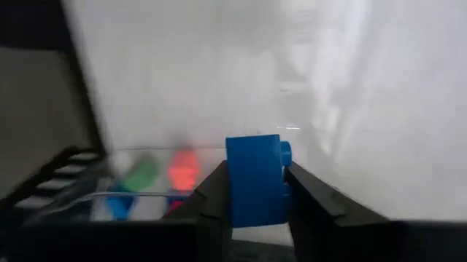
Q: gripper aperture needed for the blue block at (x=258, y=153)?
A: roughly 1.8 cm
